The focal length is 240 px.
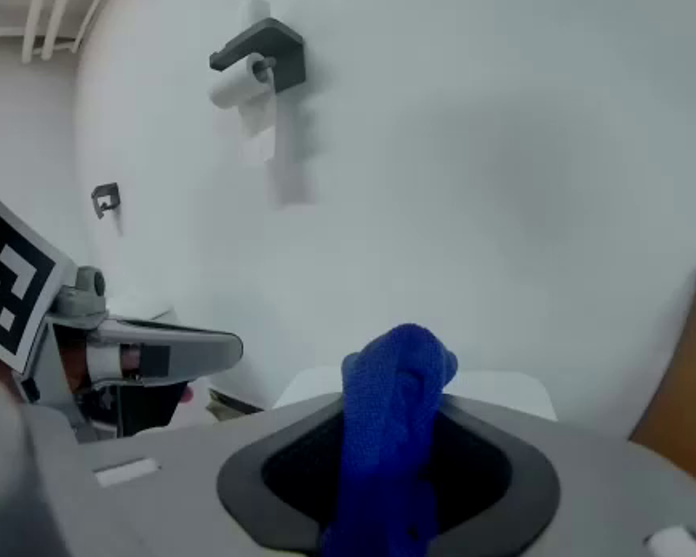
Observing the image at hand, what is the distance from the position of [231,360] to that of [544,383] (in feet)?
1.82

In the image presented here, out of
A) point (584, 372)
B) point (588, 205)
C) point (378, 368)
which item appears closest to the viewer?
point (378, 368)

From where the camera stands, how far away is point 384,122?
357 millimetres

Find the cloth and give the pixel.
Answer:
[389,496]

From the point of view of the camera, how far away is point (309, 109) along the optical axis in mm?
408

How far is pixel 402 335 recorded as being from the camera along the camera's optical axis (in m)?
0.09

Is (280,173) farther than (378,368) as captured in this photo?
Yes

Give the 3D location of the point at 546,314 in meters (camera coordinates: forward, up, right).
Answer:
(0.340, -0.069, 0.347)

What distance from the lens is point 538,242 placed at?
0.31m

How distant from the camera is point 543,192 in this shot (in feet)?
0.93

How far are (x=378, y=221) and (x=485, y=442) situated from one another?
1.309ft

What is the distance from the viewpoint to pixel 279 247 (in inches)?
21.86

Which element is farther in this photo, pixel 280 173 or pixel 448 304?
pixel 280 173

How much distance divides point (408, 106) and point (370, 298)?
0.36 m

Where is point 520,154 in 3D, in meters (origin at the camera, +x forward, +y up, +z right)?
(0.279, 0.188, 0.253)

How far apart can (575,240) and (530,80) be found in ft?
0.86

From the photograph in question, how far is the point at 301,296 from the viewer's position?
57.8 centimetres

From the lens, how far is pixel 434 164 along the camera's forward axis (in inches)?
13.63
